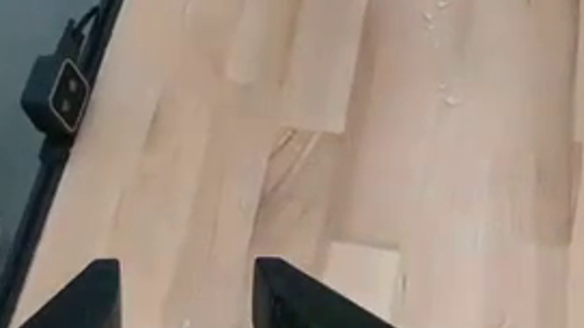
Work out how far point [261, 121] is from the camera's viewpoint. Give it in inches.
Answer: 20.1in
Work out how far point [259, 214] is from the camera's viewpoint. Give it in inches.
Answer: 18.8in
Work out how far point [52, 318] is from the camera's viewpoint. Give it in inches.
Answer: 3.0in
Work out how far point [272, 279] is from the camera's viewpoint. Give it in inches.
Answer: 4.0in
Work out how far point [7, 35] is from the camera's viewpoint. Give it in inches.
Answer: 62.8in
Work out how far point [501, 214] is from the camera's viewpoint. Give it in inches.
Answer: 18.4in
